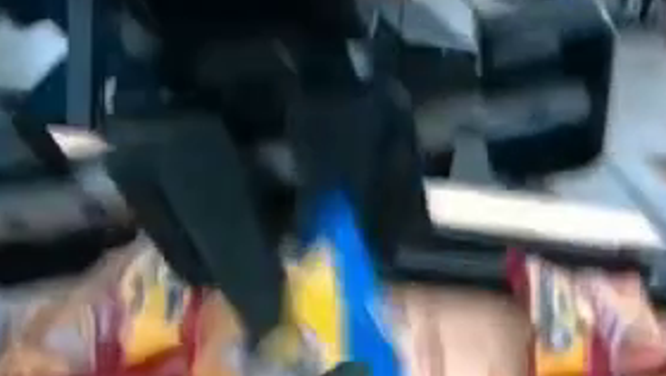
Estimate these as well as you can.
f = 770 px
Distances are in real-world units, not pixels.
Prompt: The point at column 324, row 334 to the point at column 474, row 201, how far? No need to be exact.
Response: Measured point to point, the point at column 324, row 334 and the point at column 474, row 201 are 56 cm apart.

Prompt: The point at column 648, row 132 closer than 700 cm to the lens?
Response: Yes.

Prompt: If you measured from the camera, would the point at column 324, row 334 or the point at column 300, row 124 be closer?
Response: The point at column 324, row 334 and the point at column 300, row 124 differ in depth, and the closer of them is the point at column 324, row 334.

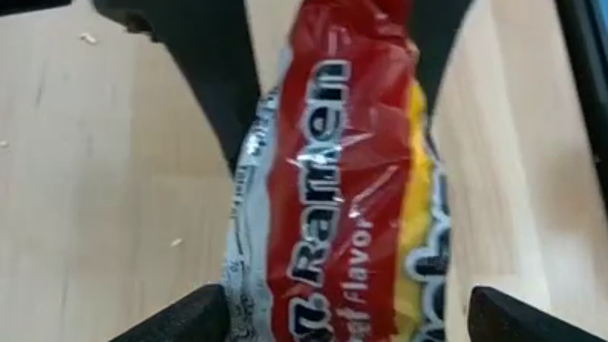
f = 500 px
Prompt: The point at column 545, row 258 to the point at column 48, row 246, how far? No need to be exact.
Response: Measured point to point, the point at column 545, row 258 and the point at column 48, row 246 are 23 cm apart.

Prompt: The point at column 377, row 235 closer than 5 cm to the lens?
Response: No.

Prompt: If you measured from the camera, would the point at column 86, row 19 or the point at column 5, row 240 be closer?
Response: The point at column 86, row 19 and the point at column 5, row 240 differ in depth, and the closer of them is the point at column 5, row 240.

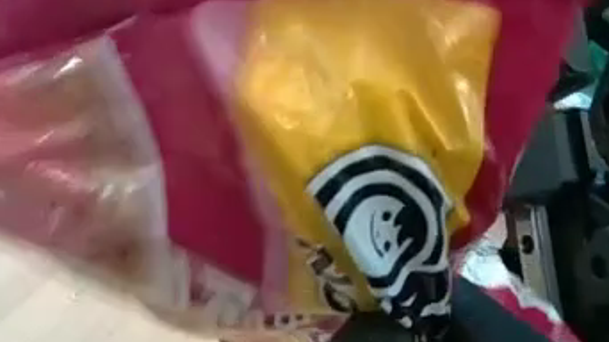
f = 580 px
Prompt: The point at column 305, row 273 to the point at column 460, row 134, how far? No need to be exact.
Response: Measured point to point, the point at column 305, row 273 and the point at column 460, row 134 are 3 cm apart.

Prompt: The point at column 581, row 195 closer than 7 cm to the lens?
Response: No.

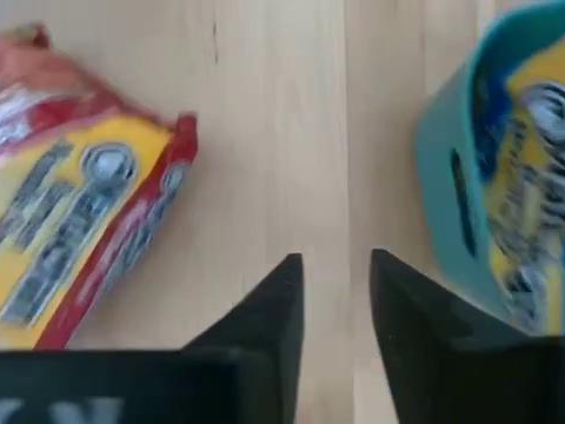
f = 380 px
Prompt: The point at column 203, row 194 to the point at column 51, row 317, how far? No need to be exact.
Response: Measured point to point, the point at column 203, row 194 and the point at column 51, row 317 are 9 cm apart.

Prompt: The point at column 171, row 386 closer than 7 cm to the lens?
Response: Yes.

